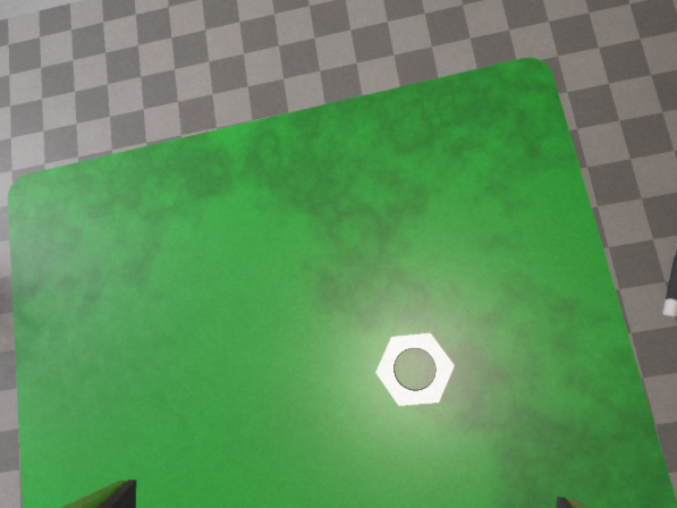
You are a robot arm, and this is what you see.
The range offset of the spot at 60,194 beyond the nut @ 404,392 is 8 centimeters.
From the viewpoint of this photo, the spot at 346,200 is 36 centimeters away.
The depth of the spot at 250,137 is 38 centimeters.
